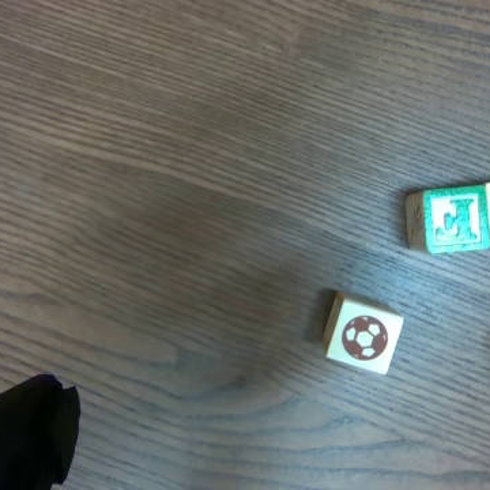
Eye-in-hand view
(1) how far is the ball-marked cube near (362, 332) away from the gripper tips
A) 0.27 metres
B) 0.12 metres
Solution: B
